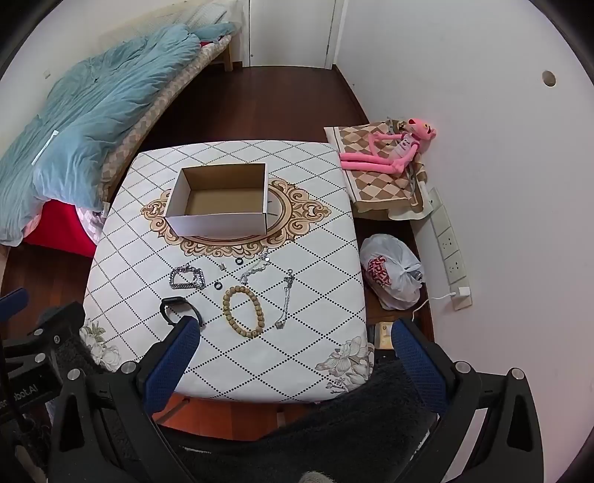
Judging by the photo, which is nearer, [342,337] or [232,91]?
[342,337]

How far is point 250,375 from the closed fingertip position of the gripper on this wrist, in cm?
25.1

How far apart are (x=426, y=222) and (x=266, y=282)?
2.326ft

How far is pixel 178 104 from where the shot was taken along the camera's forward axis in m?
1.387

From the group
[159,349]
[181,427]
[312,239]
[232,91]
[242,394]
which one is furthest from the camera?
[232,91]

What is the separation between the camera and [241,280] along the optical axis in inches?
14.95

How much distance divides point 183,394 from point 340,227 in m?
0.420

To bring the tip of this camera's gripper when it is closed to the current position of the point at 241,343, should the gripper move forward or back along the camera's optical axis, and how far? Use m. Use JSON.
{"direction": "forward", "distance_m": 0.206}

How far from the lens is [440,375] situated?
61 mm

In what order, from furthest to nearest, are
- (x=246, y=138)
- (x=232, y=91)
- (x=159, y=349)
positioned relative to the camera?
(x=232, y=91)
(x=246, y=138)
(x=159, y=349)

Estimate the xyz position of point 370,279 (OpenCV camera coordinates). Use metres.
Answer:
(0.259, 0.093, 0.761)

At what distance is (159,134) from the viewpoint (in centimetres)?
120.2

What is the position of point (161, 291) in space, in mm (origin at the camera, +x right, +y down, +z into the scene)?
(-241, 71, 358)

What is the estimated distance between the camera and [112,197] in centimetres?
55.2

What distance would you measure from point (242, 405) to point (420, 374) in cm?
76.3

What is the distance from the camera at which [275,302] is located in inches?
14.53

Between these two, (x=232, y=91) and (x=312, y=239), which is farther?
(x=232, y=91)

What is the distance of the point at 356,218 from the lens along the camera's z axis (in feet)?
3.154

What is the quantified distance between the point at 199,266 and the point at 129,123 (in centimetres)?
63.3

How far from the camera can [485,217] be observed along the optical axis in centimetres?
48.0

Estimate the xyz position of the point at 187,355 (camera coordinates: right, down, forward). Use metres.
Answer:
(-0.050, 0.047, 0.089)

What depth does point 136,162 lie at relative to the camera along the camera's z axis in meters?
0.494

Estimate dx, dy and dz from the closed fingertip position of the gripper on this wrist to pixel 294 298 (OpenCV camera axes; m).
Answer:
(-0.003, 0.039, 0.245)

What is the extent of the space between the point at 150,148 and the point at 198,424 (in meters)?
1.500

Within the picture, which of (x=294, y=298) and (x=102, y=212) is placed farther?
(x=102, y=212)

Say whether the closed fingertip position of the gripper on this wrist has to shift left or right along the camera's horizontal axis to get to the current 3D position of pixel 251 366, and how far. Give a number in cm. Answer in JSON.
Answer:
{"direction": "left", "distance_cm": 6.9}

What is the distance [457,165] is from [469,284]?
1.261ft
